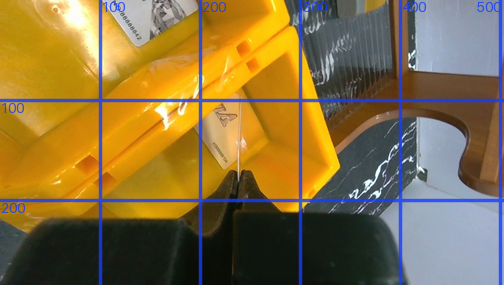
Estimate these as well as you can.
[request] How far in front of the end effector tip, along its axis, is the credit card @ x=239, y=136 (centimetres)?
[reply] 7.2
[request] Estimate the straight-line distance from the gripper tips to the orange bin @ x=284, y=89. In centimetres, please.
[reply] 6.6
